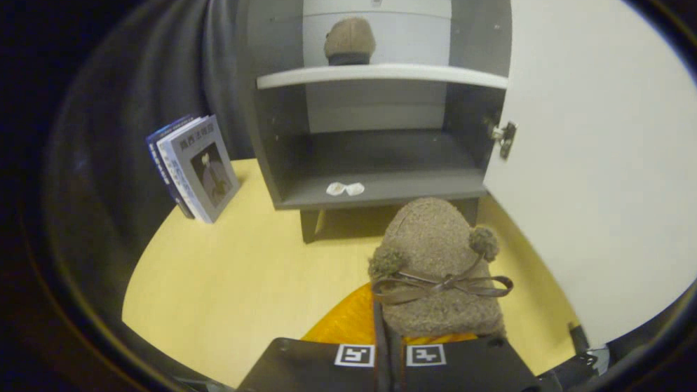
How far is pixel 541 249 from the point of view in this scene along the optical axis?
0.681ft

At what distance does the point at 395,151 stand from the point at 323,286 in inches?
13.07

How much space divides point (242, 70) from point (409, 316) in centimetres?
30.0

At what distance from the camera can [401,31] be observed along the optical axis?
377 millimetres

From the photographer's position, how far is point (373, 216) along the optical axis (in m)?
0.493

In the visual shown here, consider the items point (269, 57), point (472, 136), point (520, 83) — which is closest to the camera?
point (520, 83)

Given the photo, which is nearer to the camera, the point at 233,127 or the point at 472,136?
the point at 472,136

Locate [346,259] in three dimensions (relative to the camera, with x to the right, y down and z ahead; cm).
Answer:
(-0.7, 13.1, 40.4)

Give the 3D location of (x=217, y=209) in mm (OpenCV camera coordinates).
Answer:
(-347, 39, 534)

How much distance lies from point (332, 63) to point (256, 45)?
113mm

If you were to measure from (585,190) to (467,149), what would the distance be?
31.2 centimetres

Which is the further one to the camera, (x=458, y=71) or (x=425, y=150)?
(x=425, y=150)

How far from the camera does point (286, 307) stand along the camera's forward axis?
0.324 m

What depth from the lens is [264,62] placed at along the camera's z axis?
24.4 cm

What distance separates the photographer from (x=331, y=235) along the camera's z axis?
458 mm

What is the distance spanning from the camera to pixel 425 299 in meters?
0.098

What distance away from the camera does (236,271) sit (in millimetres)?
389

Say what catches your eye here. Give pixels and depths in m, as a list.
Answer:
- metal hinge (503, 137): 0.262 m
- small white scrap (350, 188): 0.361 m
- brown fuzzy shoe (437, 263): 0.116 m
- orange mat (346, 322): 0.095 m
- grey shoe cabinet (385, 199): 0.339 m
- yellow table (230, 284): 0.363 m
